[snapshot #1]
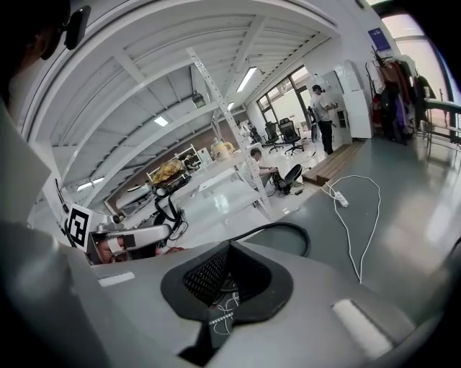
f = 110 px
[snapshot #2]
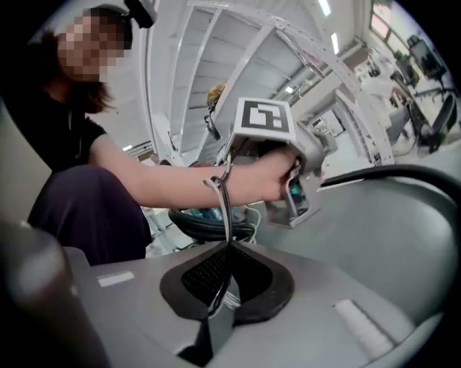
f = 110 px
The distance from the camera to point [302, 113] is 1.1 ft.
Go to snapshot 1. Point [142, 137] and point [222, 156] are 13.0 ft apart.
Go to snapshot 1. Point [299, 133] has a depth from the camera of 10.4 ft.
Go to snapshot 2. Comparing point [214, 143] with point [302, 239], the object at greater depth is point [214, 143].
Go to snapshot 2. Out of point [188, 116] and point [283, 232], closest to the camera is point [283, 232].
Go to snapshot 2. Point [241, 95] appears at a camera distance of 2.0 ft.
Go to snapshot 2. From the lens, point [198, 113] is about 3.6 ft away.
